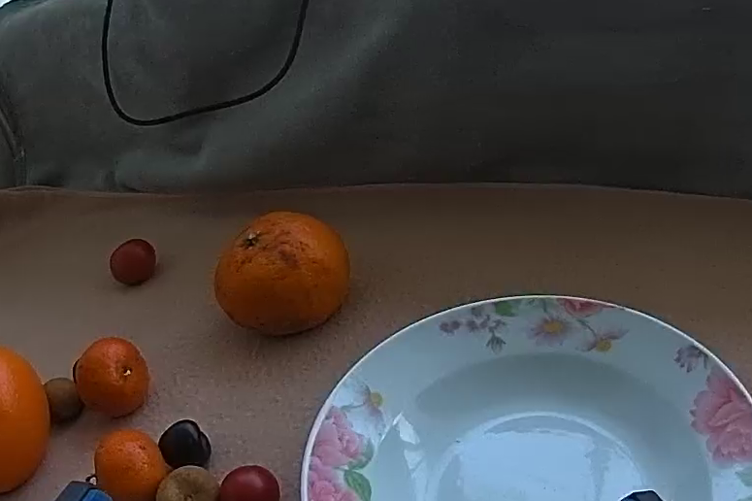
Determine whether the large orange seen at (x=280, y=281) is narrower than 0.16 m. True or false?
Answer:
true
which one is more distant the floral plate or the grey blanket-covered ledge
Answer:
grey blanket-covered ledge
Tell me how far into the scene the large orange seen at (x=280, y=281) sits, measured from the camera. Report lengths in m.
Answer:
0.296
